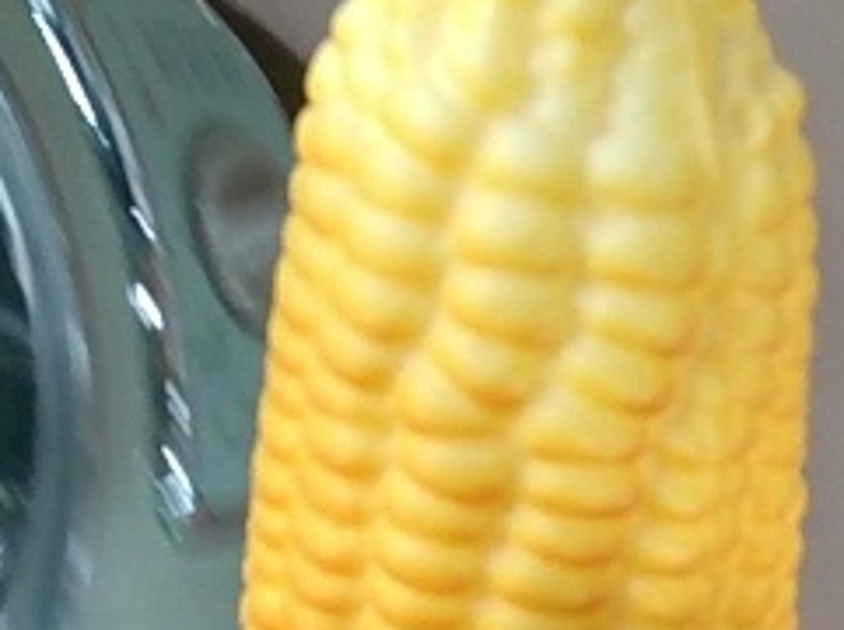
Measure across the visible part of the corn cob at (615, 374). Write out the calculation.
True size ≈ 4.0 cm
Edge pixels: (271, 347), (802, 390)
Size in the image = √((802 - 271)² + (390 - 347)²) = 533 px
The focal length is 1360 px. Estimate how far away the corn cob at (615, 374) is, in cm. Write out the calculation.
Distance from the camera = focal length × true size / size in the image = 1360 × 4.0 / 533 = 10.2 cm
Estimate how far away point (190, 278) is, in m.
0.254
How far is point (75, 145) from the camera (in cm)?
23.9
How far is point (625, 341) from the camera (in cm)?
9.1
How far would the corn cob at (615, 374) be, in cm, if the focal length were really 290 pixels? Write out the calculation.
Distance from the camera = focal length × true size / size in the image = 290 × 4.0 / 533 = 2.2 cm
